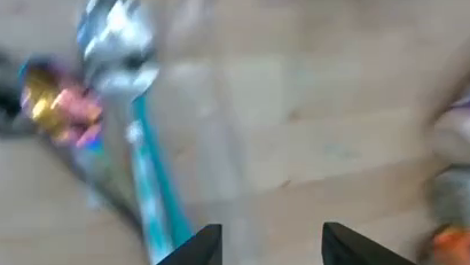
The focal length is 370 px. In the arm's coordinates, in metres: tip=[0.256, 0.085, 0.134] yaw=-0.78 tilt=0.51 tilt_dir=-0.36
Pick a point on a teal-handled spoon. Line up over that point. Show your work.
Teal-handled spoon: at (132, 109)
Going straight down, the gripper lands at: (157, 174)
Error right in the picture ≈ -0.013 m
Error up in the picture ≈ 0.038 m
Picture right, in the arm's axes = (cos(yaw), sin(yaw)) = (cos(-0.78), sin(-0.78)) = (0.711, -0.703)
Picture up, in the arm's axes = (-sin(yaw), cos(yaw)) = (0.703, 0.711)
Move = error right * picture right + error up * picture up = -0.013 * (0.711, -0.703) + 0.038 * (0.703, 0.711) = (0.017, 0.036) m
Target = tip + move = (0.256, 0.085) + (0.017, 0.036) = (0.273, 0.121) m
Length of the move = sqrt(0.017^2 + 0.036^2) = 0.040 m
Lined up before the move (within 0.02 m)? 0.040 >= 0.02, so no
